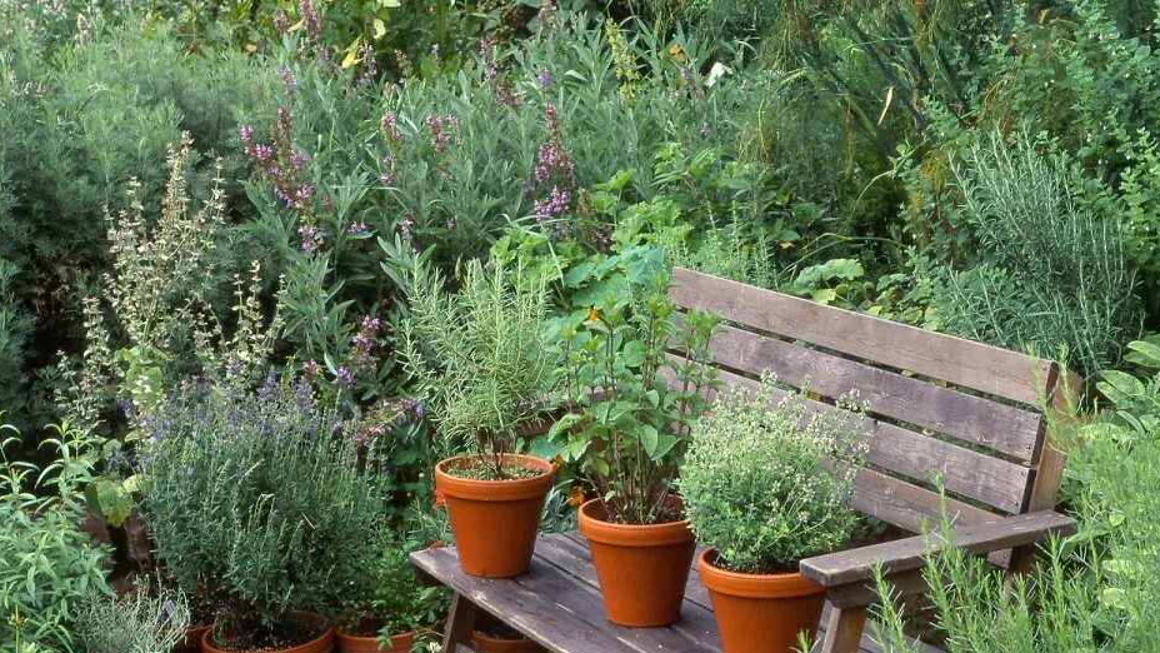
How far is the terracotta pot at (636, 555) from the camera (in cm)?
361.5
